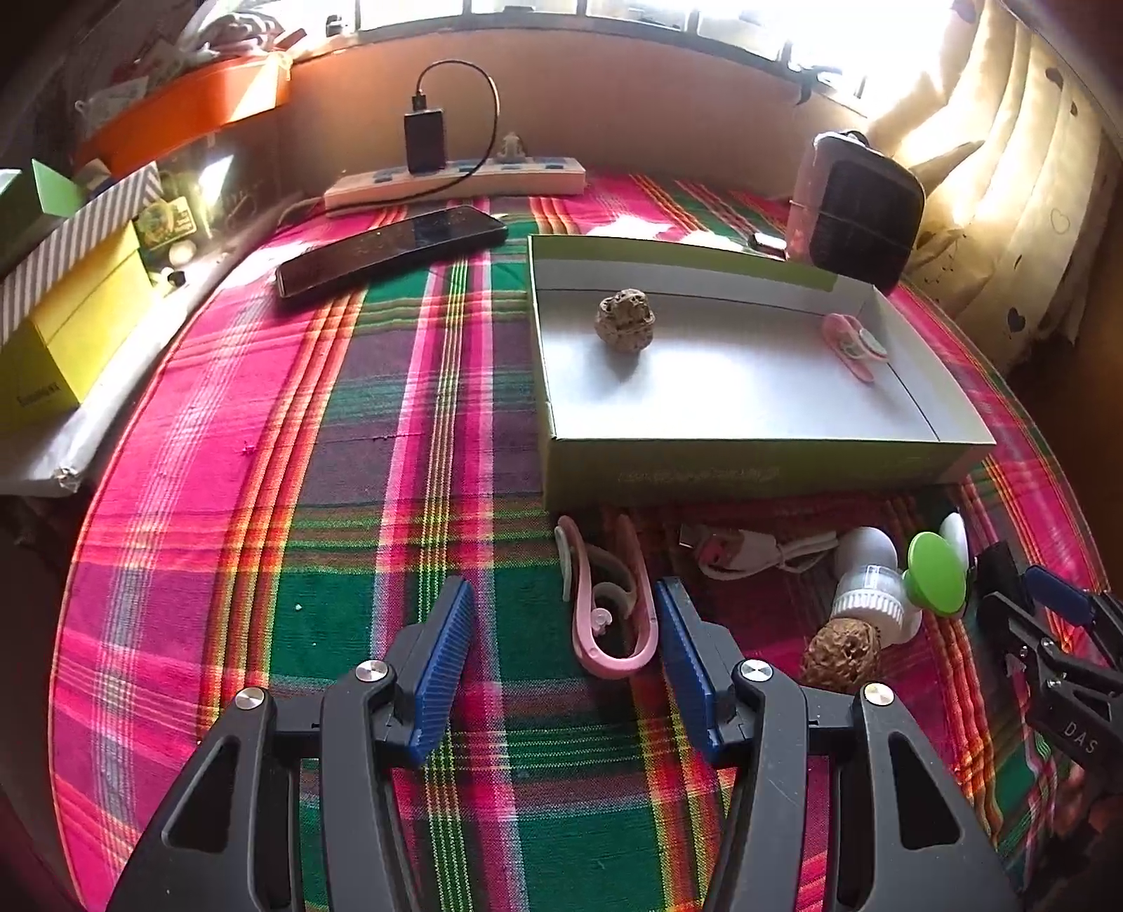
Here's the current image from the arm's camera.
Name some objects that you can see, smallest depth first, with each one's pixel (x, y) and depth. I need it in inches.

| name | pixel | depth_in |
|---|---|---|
| pink plastic clip | [630, 593] | 4.8 |
| green cardboard box lid | [738, 392] | 7.4 |
| pink plastic clip | [854, 345] | 8.2 |
| black smartphone | [336, 267] | 8.8 |
| black speaker | [856, 212] | 8.9 |
| black power adapter | [424, 134] | 11.5 |
| white power strip | [540, 175] | 13.0 |

